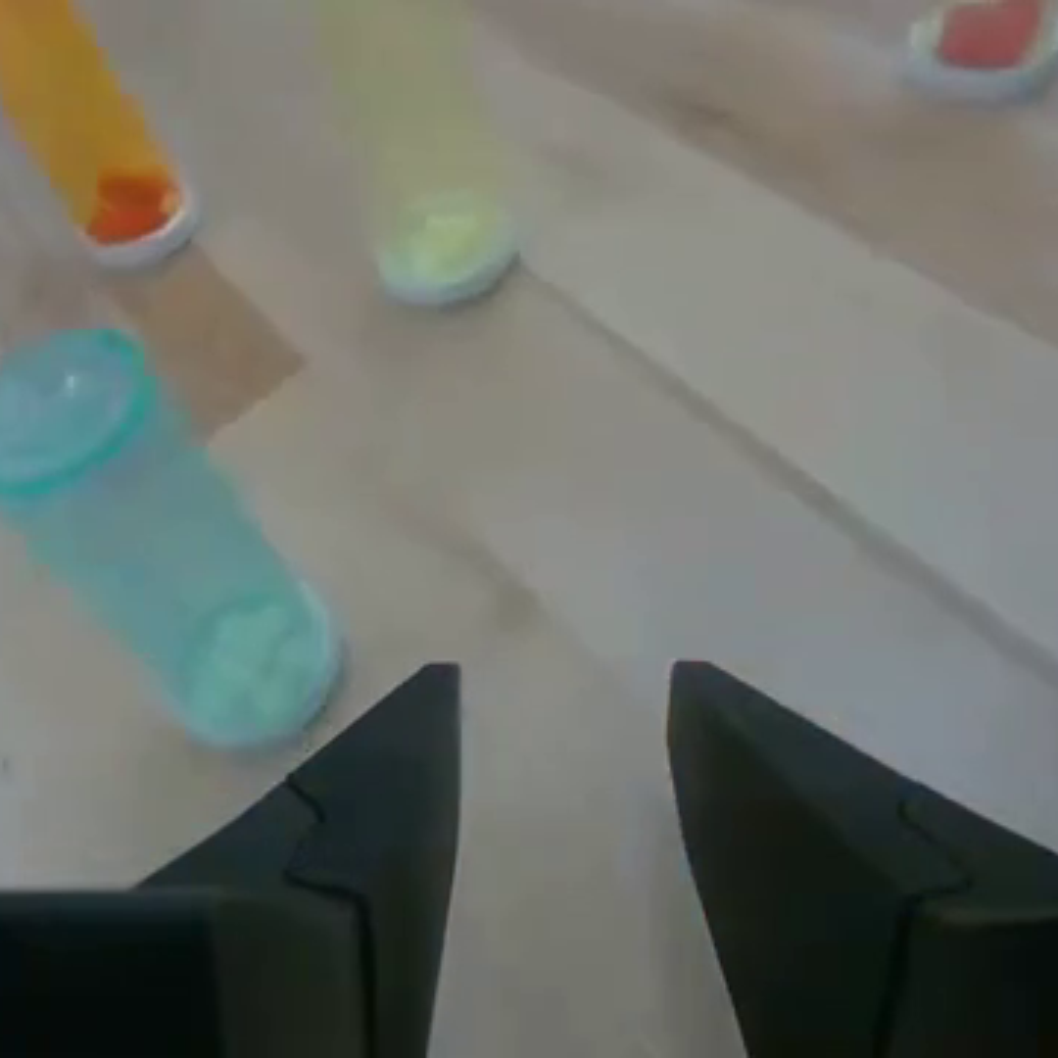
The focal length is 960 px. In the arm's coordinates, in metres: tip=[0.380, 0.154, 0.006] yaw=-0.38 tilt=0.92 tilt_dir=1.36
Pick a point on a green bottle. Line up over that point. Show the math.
Green bottle: at (142, 536)
Spot straight below the gripper: (591, 762)
Gap right in the picture ≈ -0.043 m
Gap up in the picture ≈ 0.012 m
Picture right, in the arm's axes = (cos(yaw), sin(yaw)) = (cos(-0.38), sin(-0.38)) = (0.929, -0.371)
Picture up, in the arm's axes = (-sin(yaw), cos(yaw)) = (0.371, 0.929)
Move = gap right · picture right + gap up · picture up = -0.043 · (0.929, -0.371) + 0.012 · (0.371, 0.929) = (-0.035, 0.027) m
Target = tip + move = (0.380, 0.154) + (-0.035, 0.027) = (0.345, 0.181) m
Distance to move = √((-0.035)² + 0.027²) = 0.044 m
Lined up before the move (within 0.02 m)? 0.044 ≥ 0.02, so no
